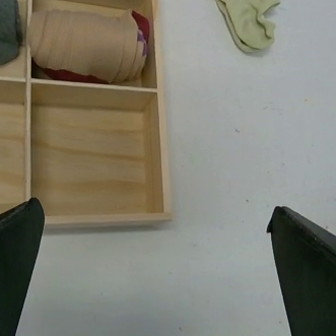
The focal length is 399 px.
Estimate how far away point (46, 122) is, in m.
0.356
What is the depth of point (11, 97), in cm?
33.7
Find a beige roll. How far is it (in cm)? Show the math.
Pixel: (87, 44)
Endpoints: (28, 45), (146, 46)
Size in the image = √((146 - 28)² + (46 - 45)²) = 118 px
Physical size ≈ 9.7 cm
Depth = focal length × physical size / size in the image = 399 × 9.7 / 118 = 32.8 cm
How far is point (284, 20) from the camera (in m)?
0.487
